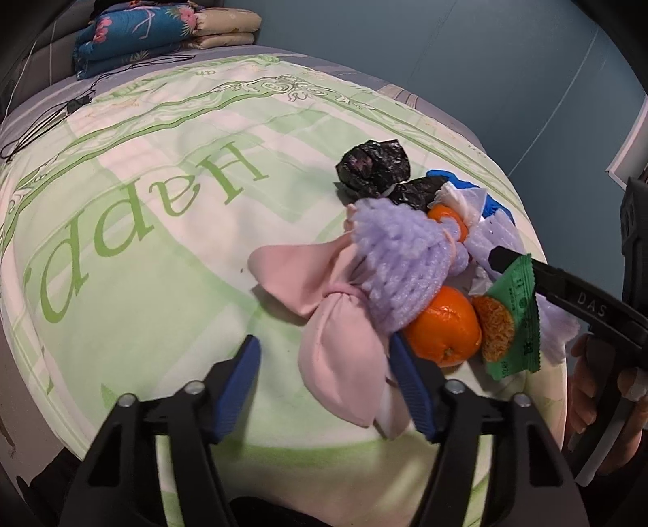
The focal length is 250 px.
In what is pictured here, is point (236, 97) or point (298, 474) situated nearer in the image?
point (298, 474)

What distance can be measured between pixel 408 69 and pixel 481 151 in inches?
42.92

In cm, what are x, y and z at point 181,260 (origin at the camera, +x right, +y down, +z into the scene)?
(-8.9, -1.0, 13.7)

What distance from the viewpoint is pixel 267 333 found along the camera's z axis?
126 mm

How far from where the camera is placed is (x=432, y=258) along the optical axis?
106 mm

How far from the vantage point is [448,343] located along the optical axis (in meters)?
0.119

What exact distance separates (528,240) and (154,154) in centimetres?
51.1

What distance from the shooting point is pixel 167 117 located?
238 mm

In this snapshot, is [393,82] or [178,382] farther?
[393,82]

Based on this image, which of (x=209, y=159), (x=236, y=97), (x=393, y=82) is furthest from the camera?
(x=393, y=82)

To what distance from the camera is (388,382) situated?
11.1cm

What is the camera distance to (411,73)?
43.07 inches

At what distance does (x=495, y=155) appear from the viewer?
1.203 metres

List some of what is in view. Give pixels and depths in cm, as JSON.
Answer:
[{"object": "green-and-cream patterned quilt", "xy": [170, 260], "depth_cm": 13.4}, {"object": "pink cloth", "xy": [344, 345], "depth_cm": 10.7}]

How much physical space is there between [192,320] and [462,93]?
1.728 metres

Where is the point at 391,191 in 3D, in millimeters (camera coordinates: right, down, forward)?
(61, -77, 212)

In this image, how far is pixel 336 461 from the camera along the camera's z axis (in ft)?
0.309

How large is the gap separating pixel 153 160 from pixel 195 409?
22.9cm
